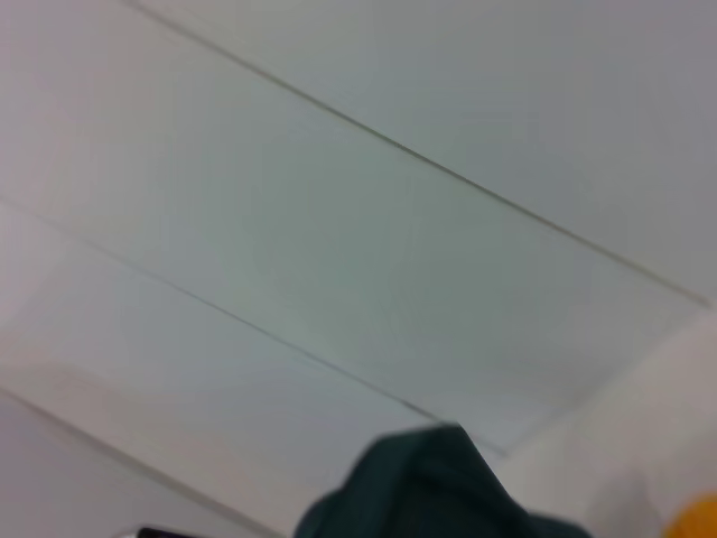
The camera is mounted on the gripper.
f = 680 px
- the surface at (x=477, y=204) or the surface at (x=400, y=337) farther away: The surface at (x=400, y=337)
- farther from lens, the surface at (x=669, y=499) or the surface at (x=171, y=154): The surface at (x=171, y=154)
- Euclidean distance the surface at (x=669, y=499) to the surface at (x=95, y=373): 93.0 cm
